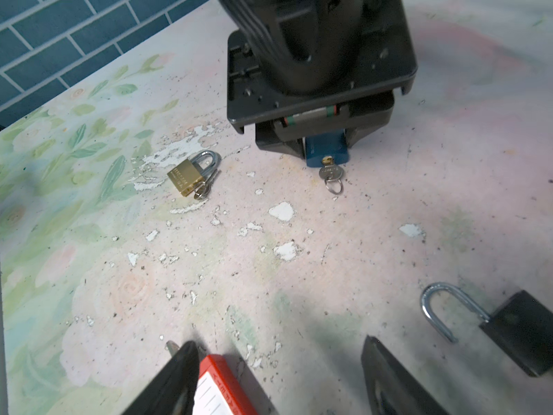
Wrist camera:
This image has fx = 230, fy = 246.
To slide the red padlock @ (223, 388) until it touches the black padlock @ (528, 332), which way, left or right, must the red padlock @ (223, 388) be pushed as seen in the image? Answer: right
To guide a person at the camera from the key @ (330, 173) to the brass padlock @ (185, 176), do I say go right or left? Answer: left
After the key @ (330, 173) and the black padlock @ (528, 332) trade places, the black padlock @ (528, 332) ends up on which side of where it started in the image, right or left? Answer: left
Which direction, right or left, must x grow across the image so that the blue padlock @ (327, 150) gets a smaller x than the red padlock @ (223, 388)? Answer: left
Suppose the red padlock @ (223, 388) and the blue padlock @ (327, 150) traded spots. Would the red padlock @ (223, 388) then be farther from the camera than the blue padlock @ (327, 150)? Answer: yes
